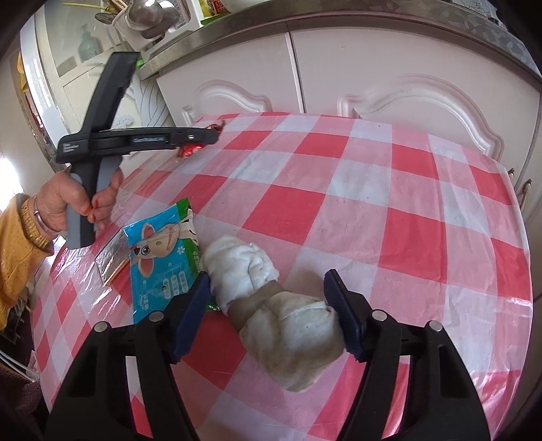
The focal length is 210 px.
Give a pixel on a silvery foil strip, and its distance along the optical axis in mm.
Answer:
(112, 254), 178 mm

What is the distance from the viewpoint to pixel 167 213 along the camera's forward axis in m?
0.187

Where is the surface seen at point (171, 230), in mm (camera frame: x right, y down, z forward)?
(-83, 8, 165)

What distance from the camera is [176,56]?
0.300 meters

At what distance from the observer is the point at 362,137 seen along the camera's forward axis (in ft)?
0.727

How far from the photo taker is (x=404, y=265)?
0.115 metres

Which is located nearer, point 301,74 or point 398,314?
point 398,314

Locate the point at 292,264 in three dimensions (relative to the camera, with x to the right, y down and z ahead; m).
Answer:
(0.016, 0.029, 0.138)

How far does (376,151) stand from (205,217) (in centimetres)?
19.5

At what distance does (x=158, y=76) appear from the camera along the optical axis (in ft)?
1.272

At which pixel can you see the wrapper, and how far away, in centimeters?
(190,149), 21.6 centimeters

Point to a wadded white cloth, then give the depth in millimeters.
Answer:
(271, 299), 92 millimeters

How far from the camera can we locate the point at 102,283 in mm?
166

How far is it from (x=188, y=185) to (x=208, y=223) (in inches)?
3.15

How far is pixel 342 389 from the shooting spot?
0.256 feet

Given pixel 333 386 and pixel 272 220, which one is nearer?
pixel 333 386

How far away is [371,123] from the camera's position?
243 mm

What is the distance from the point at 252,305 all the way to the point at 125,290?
14.3cm

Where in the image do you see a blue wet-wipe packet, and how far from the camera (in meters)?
[163, 258], 0.145 meters

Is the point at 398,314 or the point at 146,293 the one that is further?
the point at 146,293

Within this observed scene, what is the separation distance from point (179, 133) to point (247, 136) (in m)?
0.133
